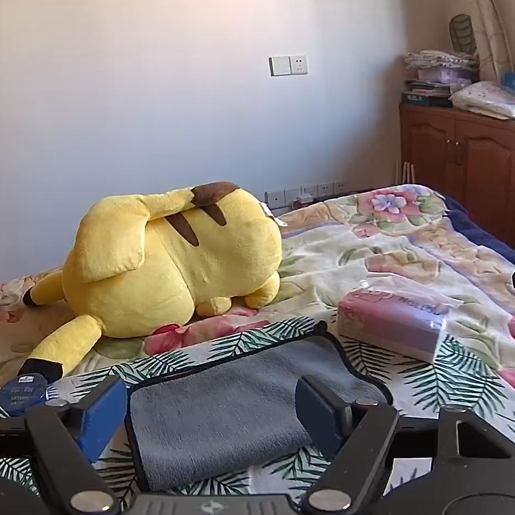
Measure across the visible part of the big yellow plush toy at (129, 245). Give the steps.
Real span: about 22.2 cm
Endpoints: (112, 197), (159, 327)
Span in the image = sqrt((159 - 112)^2 + (327 - 197)^2) = 138 px
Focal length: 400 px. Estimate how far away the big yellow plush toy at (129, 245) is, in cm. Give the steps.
Depth = focal length * real span / span in the image = 400 * 22.2 / 138 = 64.3 cm
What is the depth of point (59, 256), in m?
1.614
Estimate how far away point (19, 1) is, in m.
1.096
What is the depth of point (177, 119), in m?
1.480
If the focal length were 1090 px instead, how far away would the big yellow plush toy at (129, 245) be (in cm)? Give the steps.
Depth = focal length * real span / span in the image = 1090 * 22.2 / 138 = 175.3 cm
